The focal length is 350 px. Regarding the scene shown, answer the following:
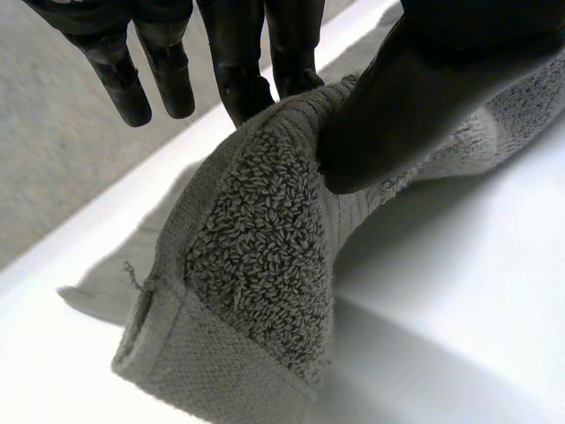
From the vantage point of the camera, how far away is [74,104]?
575 mm

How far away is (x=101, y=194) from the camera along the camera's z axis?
620 mm

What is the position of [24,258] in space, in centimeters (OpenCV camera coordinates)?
(-41.7, 7.0, 55.2)

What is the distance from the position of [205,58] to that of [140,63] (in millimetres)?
130

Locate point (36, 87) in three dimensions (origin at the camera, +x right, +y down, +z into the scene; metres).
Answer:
(-0.388, -0.201, 0.540)

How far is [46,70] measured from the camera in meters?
0.543

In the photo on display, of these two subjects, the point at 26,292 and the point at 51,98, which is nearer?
the point at 26,292

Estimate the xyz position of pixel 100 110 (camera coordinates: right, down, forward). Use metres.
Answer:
(-0.319, -0.182, 0.600)

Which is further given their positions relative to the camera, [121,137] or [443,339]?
[121,137]

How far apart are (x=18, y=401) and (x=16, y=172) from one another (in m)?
0.402

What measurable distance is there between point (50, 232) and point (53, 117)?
0.637 feet

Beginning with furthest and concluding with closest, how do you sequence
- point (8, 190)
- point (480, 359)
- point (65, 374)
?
point (8, 190), point (65, 374), point (480, 359)

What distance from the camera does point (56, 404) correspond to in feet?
0.855

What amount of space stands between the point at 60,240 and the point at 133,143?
0.214m

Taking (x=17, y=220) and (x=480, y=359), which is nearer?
(x=480, y=359)

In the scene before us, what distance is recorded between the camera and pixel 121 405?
0.234 metres

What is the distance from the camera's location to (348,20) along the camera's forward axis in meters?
0.784

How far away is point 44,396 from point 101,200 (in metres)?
0.391

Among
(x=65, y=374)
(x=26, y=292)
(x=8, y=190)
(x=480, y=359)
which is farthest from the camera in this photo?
(x=8, y=190)

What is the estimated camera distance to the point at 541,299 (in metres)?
0.173

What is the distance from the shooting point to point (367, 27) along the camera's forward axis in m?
0.688

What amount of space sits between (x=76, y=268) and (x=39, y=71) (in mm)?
336

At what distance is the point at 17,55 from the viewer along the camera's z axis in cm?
51.9
